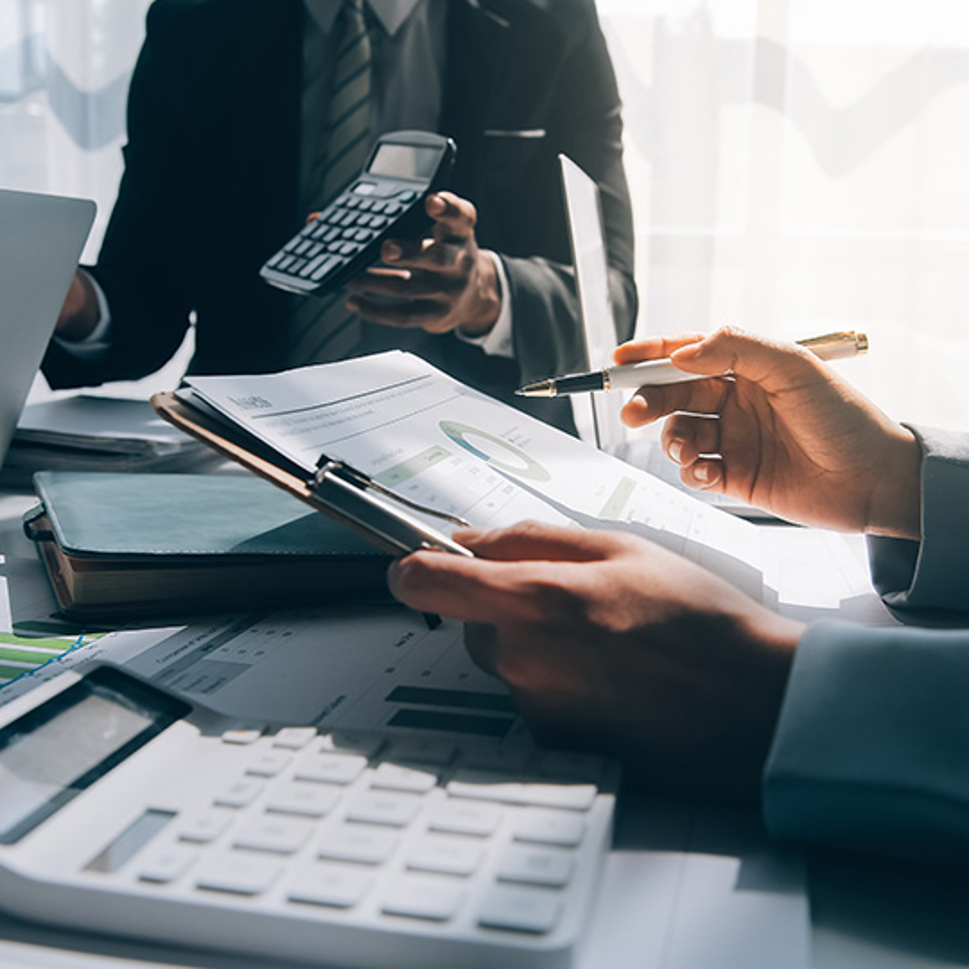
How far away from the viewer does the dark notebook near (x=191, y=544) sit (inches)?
21.3
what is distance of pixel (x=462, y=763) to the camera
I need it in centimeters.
42.2
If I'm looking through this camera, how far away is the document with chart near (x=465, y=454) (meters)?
0.570
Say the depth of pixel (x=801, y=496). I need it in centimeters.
67.9
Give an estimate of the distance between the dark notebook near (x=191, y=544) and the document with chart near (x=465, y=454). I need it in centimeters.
11.3
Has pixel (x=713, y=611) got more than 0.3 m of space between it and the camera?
yes
